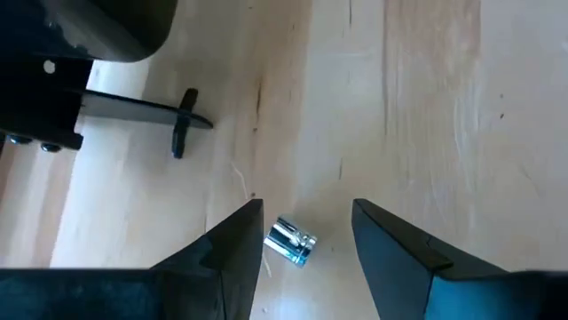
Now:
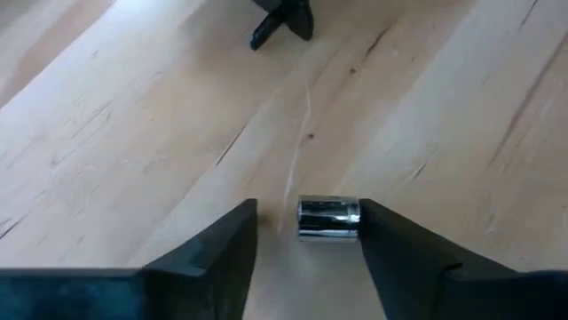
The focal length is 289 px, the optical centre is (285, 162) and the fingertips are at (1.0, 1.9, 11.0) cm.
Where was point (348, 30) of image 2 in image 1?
[236, 101]
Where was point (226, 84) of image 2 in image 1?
[176, 193]
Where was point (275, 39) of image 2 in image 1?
[190, 142]
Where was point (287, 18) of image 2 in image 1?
[188, 125]
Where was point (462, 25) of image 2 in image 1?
[310, 48]
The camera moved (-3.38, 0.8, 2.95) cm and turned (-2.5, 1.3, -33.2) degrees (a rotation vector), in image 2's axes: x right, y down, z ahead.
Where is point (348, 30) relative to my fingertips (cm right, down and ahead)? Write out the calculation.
Same point in image 1: (236, 101)
Lens distortion: small
Corrected for the turn = (236, 101) rotated by (2.5, -1.3, 33.2) degrees = (275, 69)
Parallax in x = 275 - 348 = -73 px
Pixels from centre = 275 - 285 = -10 px
Depth = (focal length * move right - pixels from centre * move ahead) / parallax = (289 * (-3.38) - (-10) * 2.95) / (-73) = (-976.82 - (-29.5)) / (-73) = -947.32 / (-73) = 13.0 cm
Right of the camera = (x - centre x) * depth / focal length = (348 - 285) * 13.0 / 289 = 2.8 cm
Down from the camera = (y - centre y) * depth / focal length = (30 - 162) * 13.0 / 289 = -5.9 cm
Offset = (right, down, depth) - fingertips = (2.8, -5.9, 13.0) - (1.0, 1.9, 11.0) = (1.8, -7.8, 2.0) cm
Is that point where the fingertips would close? no
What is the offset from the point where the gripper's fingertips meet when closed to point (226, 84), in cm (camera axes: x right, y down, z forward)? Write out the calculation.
Same point in image 1: (176, 193)
Lens distortion: small
Corrected for the turn = (176, 193) rotated by (2.5, -1.3, 33.2) degrees = (173, 114)
Parallax in x = 173 - 226 = -53 px
Pixels from centre = 173 - 285 = -112 px
Depth = (focal length * move right - pixels from centre * move ahead) / parallax = (289 * (-3.38) - (-112) * 2.95) / (-53) = (-976.82 - (-330.4)) / (-53) = -646.42 / (-53) = 12.2 cm
Right of the camera = (x - centre x) * depth / focal length = (226 - 285) * 12.2 / 289 = -2.5 cm
Down from the camera = (y - centre y) * depth / focal length = (84 - 162) * 12.2 / 289 = -3.3 cm
Offset = (right, down, depth) - fingertips = (-2.5, -3.3, 12.2) - (1.0, 1.9, 11.0) = (-3.5, -5.2, 1.2) cm
Is that point where the fingertips would close? no
